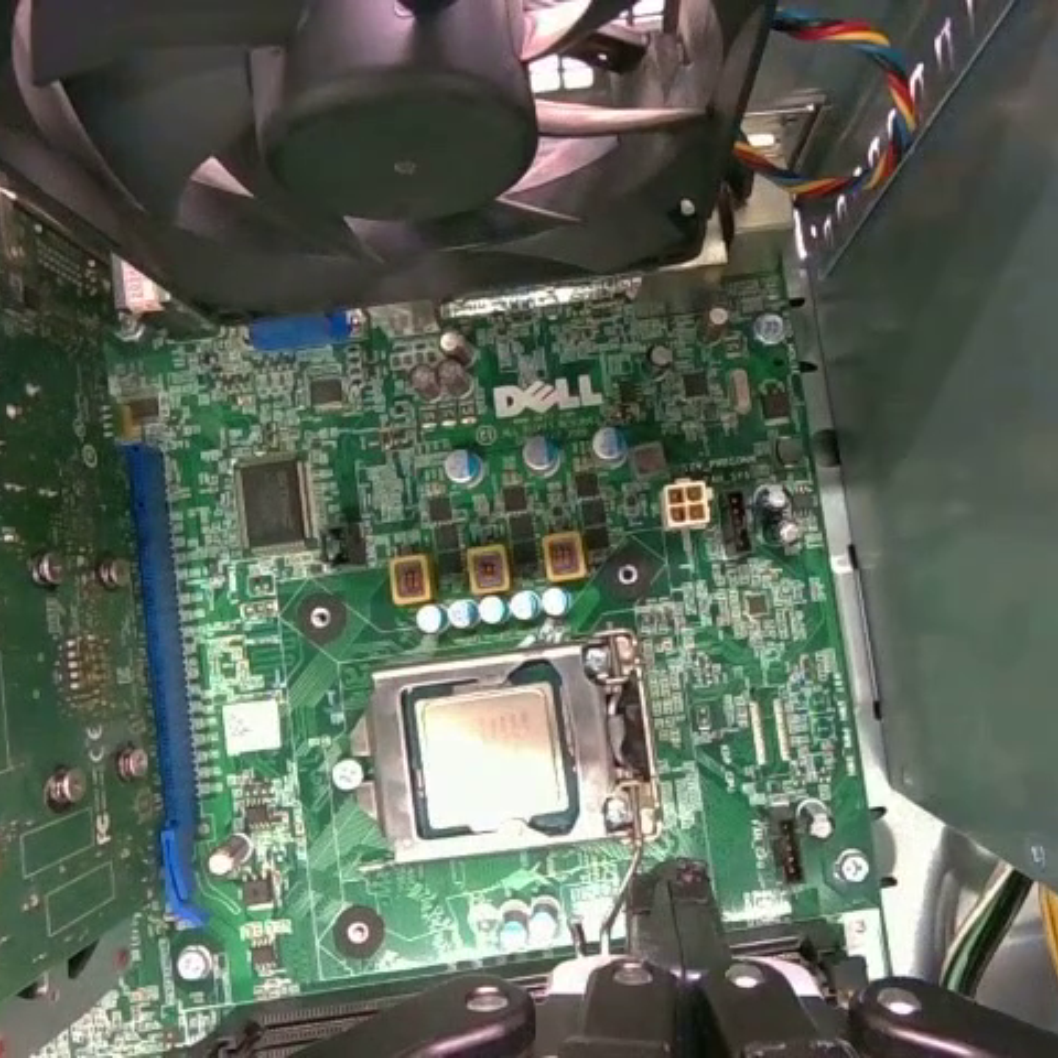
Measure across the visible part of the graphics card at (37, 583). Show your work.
True size: about 14.5 cm
Endpoints: (6, 201), (68, 957)
Size in pixels = sqrt((68 - 6)^2 + (957 - 201)^2) = 759 px
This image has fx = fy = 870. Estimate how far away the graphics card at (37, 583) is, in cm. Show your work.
Depth = focal length * true size / size in pixels = 870 * 14.5 / 759 = 16.6 cm
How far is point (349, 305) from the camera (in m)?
0.168
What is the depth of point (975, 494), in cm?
15.1
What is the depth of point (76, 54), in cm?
9.9
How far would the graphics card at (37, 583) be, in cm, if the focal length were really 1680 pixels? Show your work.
Depth = focal length * true size / size in pixels = 1680 * 14.5 / 759 = 32.1 cm
